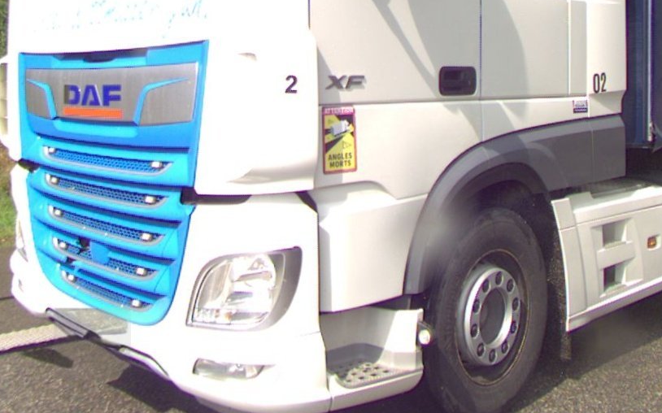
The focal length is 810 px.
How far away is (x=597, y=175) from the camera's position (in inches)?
174

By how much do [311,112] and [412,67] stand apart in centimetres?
56

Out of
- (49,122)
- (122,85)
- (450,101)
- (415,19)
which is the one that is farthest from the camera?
(49,122)

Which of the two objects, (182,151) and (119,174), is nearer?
(182,151)

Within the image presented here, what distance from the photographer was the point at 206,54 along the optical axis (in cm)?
340

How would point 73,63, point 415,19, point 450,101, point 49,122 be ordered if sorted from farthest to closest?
point 49,122 > point 73,63 > point 450,101 > point 415,19

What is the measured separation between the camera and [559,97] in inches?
161

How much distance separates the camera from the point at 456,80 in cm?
353

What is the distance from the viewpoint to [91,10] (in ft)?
13.4

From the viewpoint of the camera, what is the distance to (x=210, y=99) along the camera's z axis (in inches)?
133

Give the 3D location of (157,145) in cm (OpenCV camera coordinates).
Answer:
(-82, -27, 377)

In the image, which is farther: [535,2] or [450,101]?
[535,2]

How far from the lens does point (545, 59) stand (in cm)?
398

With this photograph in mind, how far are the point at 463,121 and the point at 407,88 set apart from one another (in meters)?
0.38

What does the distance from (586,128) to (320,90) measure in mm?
1764

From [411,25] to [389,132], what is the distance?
437 mm

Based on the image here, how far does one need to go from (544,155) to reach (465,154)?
0.68 meters

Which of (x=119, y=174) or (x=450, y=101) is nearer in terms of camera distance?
(x=450, y=101)

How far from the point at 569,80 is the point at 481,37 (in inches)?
29.5

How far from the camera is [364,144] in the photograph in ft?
10.4

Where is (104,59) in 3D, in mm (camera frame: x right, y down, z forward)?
(-1181, -727, 4070)

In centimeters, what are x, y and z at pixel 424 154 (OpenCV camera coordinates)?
(38, -21, 338)

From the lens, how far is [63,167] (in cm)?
446
